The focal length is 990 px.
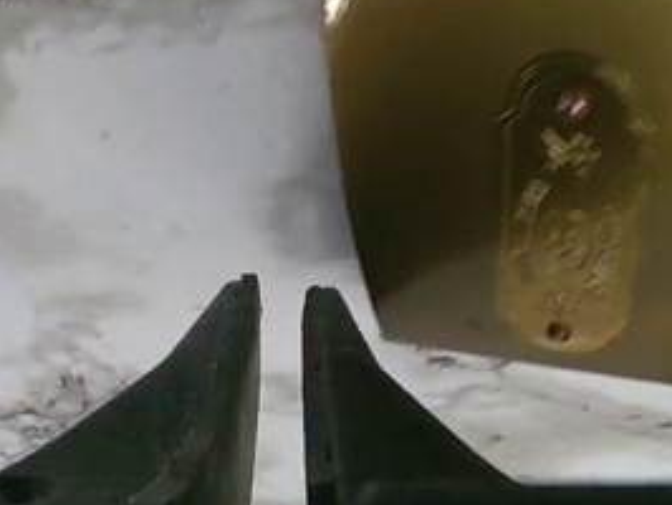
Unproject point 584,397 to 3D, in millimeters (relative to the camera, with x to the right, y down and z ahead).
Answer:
(42, 25, 171)

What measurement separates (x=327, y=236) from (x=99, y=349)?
7.5cm

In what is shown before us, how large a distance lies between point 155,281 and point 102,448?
95 millimetres

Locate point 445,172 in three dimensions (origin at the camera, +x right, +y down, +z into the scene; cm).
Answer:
(1.2, -0.9, 11.1)

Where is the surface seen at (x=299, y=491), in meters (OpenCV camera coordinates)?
(-0.009, 0.056, 0.239)

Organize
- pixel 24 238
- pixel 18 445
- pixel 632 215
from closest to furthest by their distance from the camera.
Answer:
1. pixel 632 215
2. pixel 24 238
3. pixel 18 445

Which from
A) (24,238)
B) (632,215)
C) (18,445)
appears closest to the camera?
(632,215)

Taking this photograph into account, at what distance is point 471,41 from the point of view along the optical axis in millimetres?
96

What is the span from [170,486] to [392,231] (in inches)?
2.15

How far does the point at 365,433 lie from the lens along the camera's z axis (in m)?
0.089

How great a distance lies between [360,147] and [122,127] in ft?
0.157

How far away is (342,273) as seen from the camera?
0.529 ft

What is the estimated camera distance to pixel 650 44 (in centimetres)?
9.1

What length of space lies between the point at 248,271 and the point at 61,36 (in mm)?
53

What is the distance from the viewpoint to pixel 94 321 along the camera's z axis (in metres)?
0.198

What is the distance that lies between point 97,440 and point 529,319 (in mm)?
61

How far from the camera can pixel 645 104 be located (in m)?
0.096

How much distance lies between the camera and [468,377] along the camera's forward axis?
176 millimetres

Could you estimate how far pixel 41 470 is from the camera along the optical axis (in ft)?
0.263

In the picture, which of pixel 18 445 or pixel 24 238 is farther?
pixel 18 445

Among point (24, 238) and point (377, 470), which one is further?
point (24, 238)

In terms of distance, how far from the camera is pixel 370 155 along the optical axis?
0.372 feet
